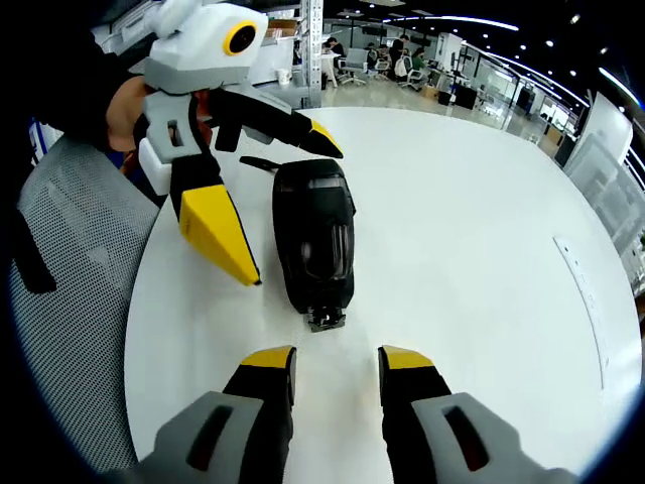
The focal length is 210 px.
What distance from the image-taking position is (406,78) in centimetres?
336.8

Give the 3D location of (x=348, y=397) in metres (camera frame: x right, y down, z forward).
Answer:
(0.012, 0.102, 0.119)

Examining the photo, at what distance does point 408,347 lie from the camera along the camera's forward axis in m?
0.140

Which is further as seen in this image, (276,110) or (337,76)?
(337,76)

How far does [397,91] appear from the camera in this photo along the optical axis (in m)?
3.232

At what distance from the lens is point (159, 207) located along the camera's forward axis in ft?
0.777

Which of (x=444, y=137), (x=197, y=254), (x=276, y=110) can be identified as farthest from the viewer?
(x=444, y=137)

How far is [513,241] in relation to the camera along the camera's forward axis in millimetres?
199

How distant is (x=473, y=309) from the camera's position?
0.154 meters

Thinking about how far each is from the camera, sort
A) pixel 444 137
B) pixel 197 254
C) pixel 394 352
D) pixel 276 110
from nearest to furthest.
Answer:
1. pixel 394 352
2. pixel 276 110
3. pixel 197 254
4. pixel 444 137

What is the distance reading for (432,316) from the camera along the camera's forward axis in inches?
6.02

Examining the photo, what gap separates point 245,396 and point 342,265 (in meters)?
0.085

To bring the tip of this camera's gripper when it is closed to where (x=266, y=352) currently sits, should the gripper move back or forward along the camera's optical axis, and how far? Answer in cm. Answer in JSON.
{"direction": "back", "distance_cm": 3.1}

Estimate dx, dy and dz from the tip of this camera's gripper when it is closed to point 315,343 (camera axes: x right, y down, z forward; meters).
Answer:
(-0.015, 0.007, 0.018)

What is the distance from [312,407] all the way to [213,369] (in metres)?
0.080

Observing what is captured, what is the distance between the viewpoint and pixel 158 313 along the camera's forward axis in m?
0.148

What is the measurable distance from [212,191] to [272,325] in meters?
0.111

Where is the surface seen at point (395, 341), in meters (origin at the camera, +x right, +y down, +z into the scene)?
(0.048, 0.069, 0.143)

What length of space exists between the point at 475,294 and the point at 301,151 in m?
0.288

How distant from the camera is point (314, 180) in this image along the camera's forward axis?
112mm

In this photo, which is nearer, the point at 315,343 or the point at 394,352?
the point at 394,352

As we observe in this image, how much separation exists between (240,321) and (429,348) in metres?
0.148

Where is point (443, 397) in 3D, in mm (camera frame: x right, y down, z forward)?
(40, 53, 54)

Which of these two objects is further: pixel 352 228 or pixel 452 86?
pixel 452 86

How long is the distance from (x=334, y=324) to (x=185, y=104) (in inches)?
6.96

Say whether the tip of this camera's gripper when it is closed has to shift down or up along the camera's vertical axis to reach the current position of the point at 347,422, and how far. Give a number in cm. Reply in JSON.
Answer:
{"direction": "down", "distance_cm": 5.6}

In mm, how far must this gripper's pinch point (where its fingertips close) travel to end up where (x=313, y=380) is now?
34
